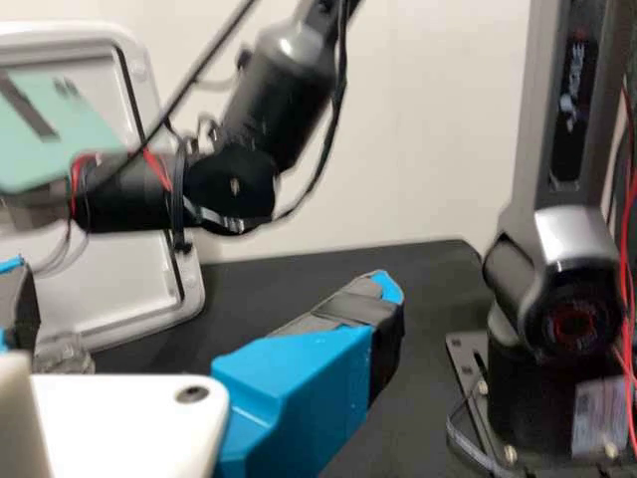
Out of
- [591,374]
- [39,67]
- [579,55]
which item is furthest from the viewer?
[39,67]

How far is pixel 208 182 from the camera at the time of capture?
0.264 meters

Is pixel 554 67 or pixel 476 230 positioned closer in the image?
pixel 554 67

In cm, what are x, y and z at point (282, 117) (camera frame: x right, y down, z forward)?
(-1.9, -7.1, 25.5)

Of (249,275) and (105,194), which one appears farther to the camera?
(249,275)

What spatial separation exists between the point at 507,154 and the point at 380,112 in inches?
8.60

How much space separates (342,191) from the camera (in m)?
0.733

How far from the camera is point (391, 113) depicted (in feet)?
2.259

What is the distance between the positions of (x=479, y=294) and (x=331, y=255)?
0.849ft

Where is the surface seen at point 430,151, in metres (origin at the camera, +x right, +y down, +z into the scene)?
(0.183, -0.142, 0.713)

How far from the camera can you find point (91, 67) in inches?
19.37

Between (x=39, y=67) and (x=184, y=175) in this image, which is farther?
(x=39, y=67)

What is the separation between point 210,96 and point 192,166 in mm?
460

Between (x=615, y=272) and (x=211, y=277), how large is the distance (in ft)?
1.920

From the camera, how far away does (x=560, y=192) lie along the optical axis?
0.270 metres

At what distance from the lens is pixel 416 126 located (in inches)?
27.48

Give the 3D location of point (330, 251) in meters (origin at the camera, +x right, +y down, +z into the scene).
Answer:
(0.026, 0.019, 0.772)

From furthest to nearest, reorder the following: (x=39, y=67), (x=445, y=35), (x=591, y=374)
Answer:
1. (x=445, y=35)
2. (x=39, y=67)
3. (x=591, y=374)

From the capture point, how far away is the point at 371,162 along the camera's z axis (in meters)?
0.716

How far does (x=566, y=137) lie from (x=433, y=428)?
0.255m

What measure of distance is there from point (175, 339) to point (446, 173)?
48.2cm

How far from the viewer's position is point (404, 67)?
2.187 ft

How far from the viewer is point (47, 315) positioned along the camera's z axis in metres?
0.542
